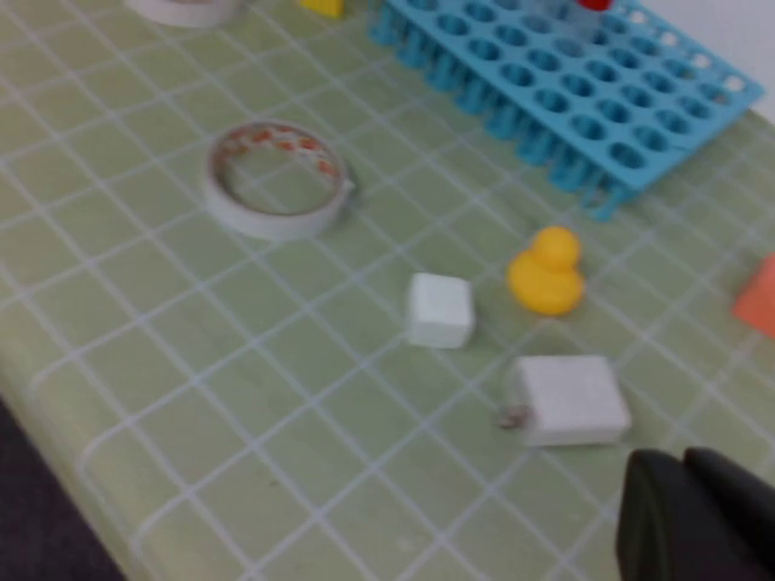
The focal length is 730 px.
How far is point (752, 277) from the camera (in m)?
0.544
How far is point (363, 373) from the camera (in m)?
0.424
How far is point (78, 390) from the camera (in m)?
0.385
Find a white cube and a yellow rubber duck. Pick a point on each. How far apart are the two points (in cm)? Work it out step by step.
White cube: at (440, 314), depth ~ 42.7 cm
Yellow rubber duck: at (545, 277), depth ~ 46.8 cm
Gap across the image ~ 7.4 cm
Depth gap = 46.8 - 42.7 = 4.1 cm
Distance = sqrt(gap across the image**2 + depth gap**2) = sqrt(7.4**2 + 4.1**2) = 8.5 cm
